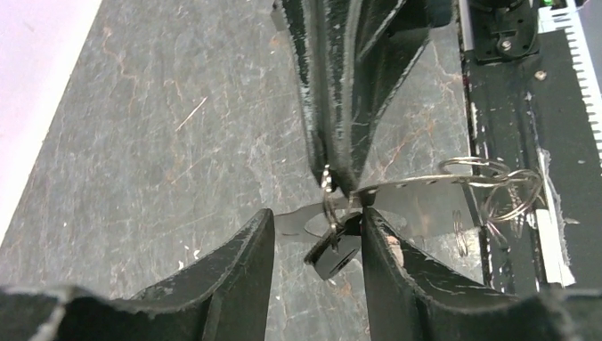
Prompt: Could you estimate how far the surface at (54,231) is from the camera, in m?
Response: 0.594

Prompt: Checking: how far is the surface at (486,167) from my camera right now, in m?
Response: 0.396

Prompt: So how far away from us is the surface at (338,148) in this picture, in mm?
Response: 107

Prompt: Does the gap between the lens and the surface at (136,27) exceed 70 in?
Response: no

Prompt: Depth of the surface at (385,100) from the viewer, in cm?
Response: 13.0

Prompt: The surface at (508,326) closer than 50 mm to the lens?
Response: yes

